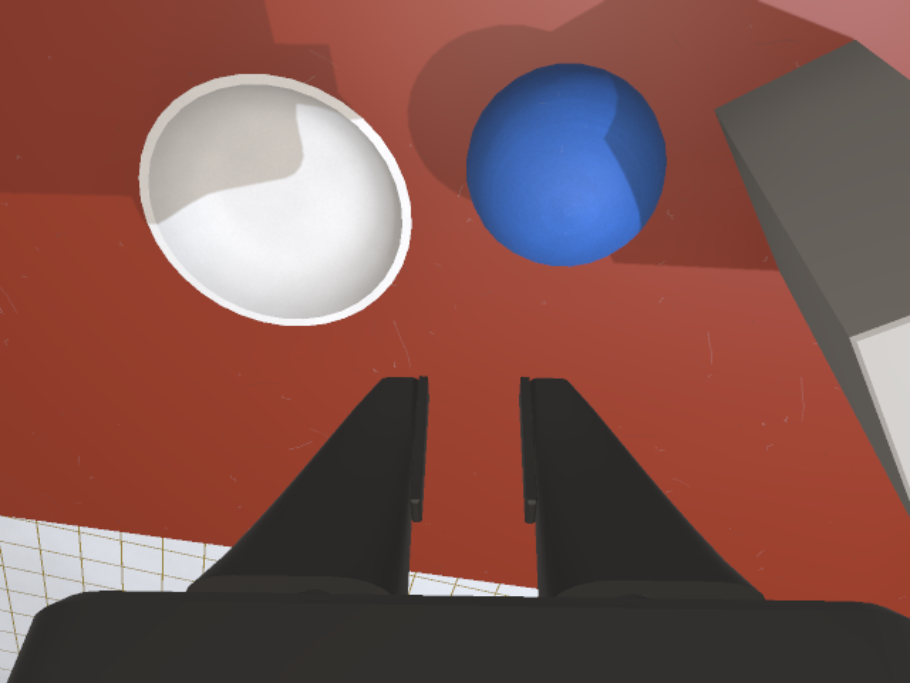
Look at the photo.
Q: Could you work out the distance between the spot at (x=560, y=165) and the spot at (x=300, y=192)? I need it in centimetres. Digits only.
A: 10
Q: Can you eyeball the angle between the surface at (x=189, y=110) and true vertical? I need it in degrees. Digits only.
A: 35
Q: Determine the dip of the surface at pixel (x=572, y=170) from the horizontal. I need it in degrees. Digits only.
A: 23
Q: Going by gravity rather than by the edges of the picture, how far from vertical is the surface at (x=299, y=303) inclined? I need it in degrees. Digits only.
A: 36
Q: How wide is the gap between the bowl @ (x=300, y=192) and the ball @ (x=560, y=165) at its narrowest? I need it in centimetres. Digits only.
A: 2
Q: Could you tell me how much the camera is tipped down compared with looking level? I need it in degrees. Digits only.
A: 54
